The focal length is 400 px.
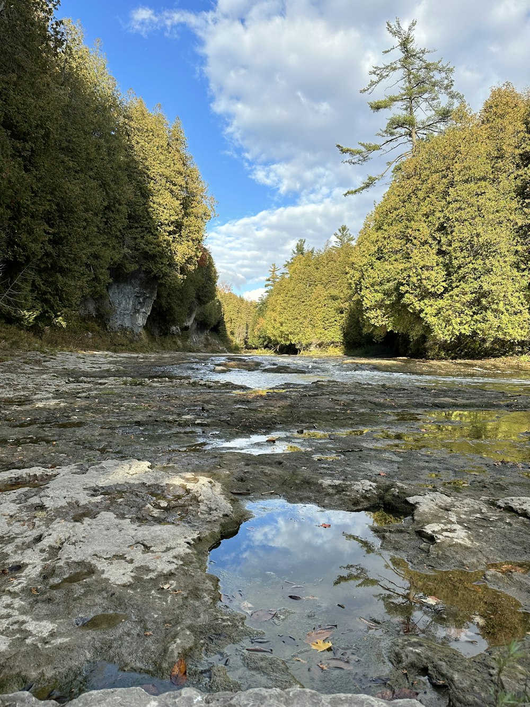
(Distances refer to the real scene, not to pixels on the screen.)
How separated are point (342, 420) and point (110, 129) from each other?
25.1m

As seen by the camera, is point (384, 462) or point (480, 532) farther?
point (384, 462)

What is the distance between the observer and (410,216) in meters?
23.5

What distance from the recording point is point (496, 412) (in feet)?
25.2

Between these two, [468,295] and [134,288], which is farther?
[134,288]

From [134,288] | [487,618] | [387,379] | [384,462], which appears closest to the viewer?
[487,618]

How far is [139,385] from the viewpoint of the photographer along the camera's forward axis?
10.2 m

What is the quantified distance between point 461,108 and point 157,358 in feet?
76.9

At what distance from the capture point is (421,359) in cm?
2386

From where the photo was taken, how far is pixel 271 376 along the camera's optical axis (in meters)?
14.5

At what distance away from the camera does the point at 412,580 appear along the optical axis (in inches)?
86.6

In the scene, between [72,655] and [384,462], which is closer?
[72,655]

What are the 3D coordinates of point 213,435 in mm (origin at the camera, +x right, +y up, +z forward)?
(-705, -1133, 5469)

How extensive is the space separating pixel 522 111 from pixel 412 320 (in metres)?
12.5

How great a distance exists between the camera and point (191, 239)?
31141mm

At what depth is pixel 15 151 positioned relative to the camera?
1266 centimetres

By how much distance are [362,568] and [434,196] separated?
23.9 m

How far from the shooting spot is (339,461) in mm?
4324

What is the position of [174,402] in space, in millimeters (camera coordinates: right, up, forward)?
(-1804, -979, 7875)

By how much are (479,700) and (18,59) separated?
590 inches

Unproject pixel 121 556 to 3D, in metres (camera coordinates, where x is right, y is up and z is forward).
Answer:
(-0.80, -1.13, 2.22)

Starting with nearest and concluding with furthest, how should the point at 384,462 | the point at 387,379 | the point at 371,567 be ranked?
the point at 371,567, the point at 384,462, the point at 387,379

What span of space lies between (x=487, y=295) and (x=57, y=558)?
21798 millimetres
